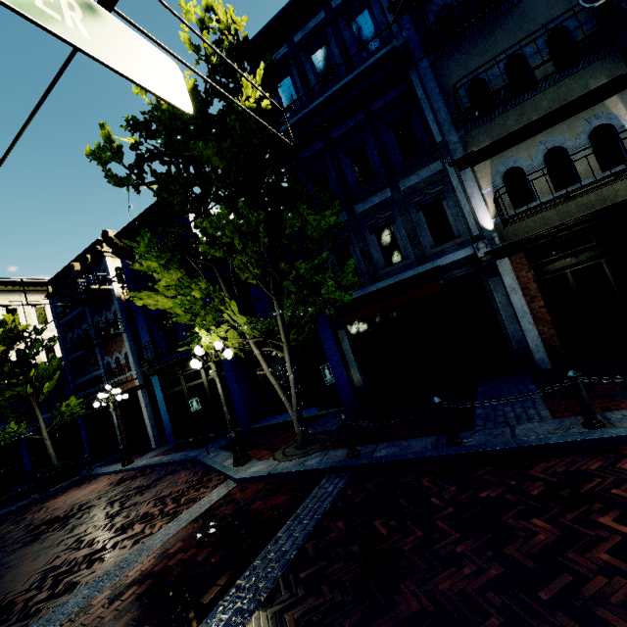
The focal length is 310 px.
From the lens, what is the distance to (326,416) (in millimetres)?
10734

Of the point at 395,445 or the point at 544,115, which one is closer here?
the point at 395,445

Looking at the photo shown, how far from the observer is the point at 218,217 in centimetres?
730

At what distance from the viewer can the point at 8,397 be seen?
45.0 feet

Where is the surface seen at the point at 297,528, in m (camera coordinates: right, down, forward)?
(-0.25, 3.28, 4.79)

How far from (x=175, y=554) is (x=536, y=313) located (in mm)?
9676

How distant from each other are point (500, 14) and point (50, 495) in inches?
932

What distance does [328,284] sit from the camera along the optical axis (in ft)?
22.4

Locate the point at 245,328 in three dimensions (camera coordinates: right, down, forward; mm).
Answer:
(-1614, 360, 7434)

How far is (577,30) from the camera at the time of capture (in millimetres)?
7852

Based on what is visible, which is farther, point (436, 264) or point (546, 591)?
point (436, 264)

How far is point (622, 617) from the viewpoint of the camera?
228cm

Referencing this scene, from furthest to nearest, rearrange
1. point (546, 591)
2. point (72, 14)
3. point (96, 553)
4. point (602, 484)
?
point (96, 553) > point (602, 484) > point (546, 591) > point (72, 14)

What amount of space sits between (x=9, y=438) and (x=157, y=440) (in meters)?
5.95

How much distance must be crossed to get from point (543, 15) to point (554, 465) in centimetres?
1091

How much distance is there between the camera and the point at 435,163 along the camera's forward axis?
9430mm

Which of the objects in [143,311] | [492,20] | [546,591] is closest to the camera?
[546,591]

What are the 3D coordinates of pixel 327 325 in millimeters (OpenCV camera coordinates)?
(501, 432, 11055)

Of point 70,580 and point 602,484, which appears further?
point 70,580

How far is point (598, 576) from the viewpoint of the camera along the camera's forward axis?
2.62 metres

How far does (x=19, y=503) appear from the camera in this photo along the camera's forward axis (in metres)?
13.5

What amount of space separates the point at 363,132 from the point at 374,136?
0.48 meters

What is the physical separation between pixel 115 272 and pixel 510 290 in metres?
19.4
